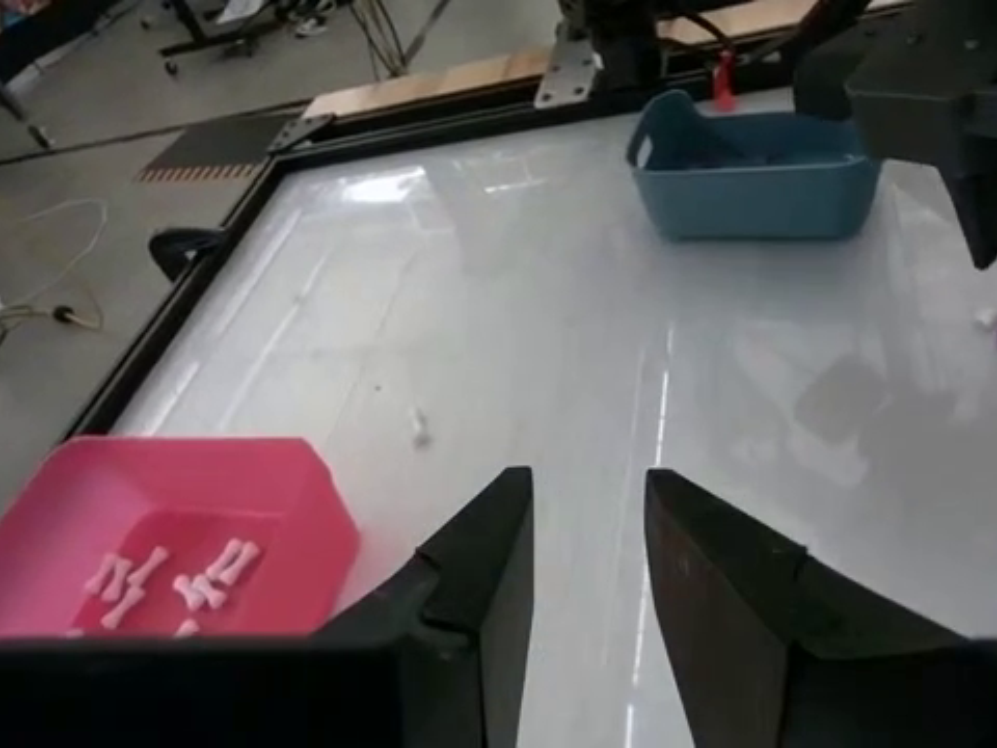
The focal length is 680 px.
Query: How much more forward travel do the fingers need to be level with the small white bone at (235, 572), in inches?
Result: I'd say 8 in.
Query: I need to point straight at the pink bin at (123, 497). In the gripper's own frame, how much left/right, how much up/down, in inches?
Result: Aligning the claw with the pink bin at (123, 497) in the gripper's own frame takes 10 in to the left and 6 in down.
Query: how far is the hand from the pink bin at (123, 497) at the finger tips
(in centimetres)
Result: 40 cm in a straight line.
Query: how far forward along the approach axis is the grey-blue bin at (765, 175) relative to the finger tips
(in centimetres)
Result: 30 cm.
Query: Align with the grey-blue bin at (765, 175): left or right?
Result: Right for the grey-blue bin at (765, 175).
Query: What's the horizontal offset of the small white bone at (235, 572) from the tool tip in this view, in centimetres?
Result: 17 cm to the left to line up with the small white bone at (235, 572).
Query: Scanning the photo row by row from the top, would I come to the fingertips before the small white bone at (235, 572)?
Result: Yes.
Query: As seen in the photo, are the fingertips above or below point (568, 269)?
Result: In the photo, the fingertips are below point (568, 269).
